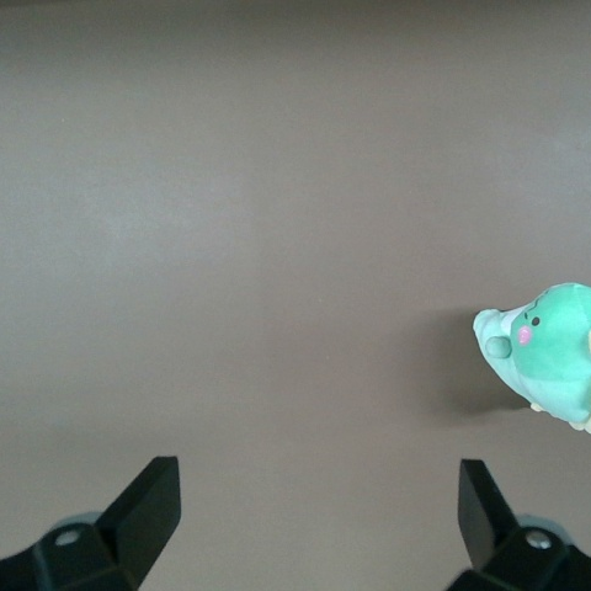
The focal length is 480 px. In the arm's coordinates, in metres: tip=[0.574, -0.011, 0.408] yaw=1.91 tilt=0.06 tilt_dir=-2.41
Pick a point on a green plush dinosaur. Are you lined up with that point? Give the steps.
Green plush dinosaur: at (560, 351)
Spot straight below the gripper: (351, 327)
Offset right in the image ≈ 0.181 m
Offset up in the image ≈ -0.002 m
Image right, in the arm's axes = (cos(yaw), sin(yaw)) = (cos(1.91), sin(1.91)) = (-0.333, 0.943)
Image up, in the arm's axes = (-sin(yaw), cos(yaw)) = (-0.943, -0.333)
Move = offset right × image right + offset up × image up = 0.181 × (-0.333, 0.943) + (-0.002) × (-0.943, -0.333) = (-0.058, 0.171) m
Target = tip + move = (0.574, -0.011) + (-0.058, 0.171) = (0.516, 0.160) m
Distance to move = √((-0.058)² + 0.171²) = 0.181 m
Lined up (within 0.02 m)? 0.181 ≥ 0.02, so no
